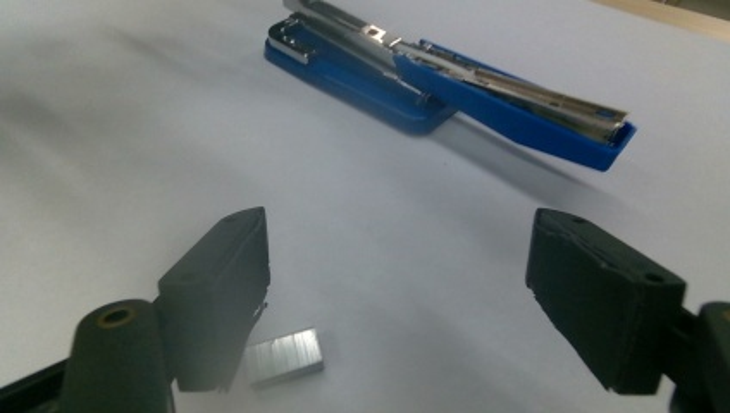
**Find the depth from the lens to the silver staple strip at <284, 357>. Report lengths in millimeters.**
The depth is 125 millimeters.

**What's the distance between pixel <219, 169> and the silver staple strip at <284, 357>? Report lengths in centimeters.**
Approximately 10.1 centimeters.

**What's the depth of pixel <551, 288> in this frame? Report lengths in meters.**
0.077 meters or so.

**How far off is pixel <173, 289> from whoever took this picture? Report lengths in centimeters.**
Somewhere near 6.4 centimeters.

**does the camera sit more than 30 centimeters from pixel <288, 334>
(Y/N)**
N

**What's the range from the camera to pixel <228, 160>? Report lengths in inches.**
Pixel <228, 160> sits about 7.4 inches away.

